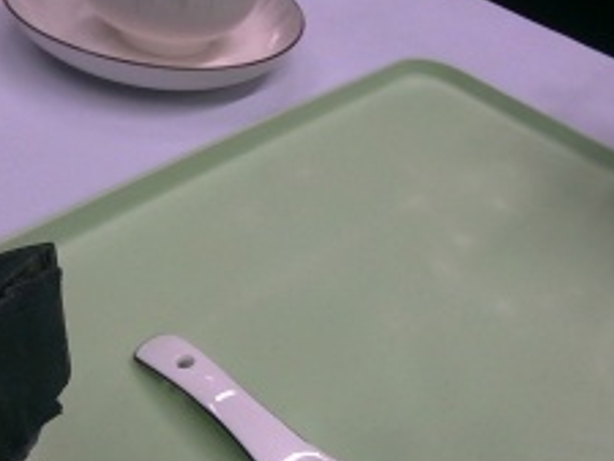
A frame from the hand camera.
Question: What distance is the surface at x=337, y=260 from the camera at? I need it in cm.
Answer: Roughly 27.1 cm from the viewpoint.

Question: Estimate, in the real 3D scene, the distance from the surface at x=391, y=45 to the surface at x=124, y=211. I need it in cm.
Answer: About 28.6 cm, straight-line.

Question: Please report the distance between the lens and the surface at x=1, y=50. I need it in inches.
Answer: I'd say 13.8 in.

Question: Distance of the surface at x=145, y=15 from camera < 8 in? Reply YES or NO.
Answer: NO

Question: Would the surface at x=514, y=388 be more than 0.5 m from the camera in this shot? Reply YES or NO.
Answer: NO

